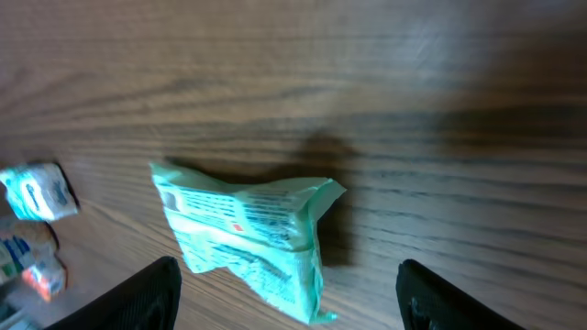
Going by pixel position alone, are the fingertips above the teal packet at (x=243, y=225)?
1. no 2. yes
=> 1
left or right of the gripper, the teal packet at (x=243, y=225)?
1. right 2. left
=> 2
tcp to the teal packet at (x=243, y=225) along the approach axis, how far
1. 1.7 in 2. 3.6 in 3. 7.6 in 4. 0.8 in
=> 1
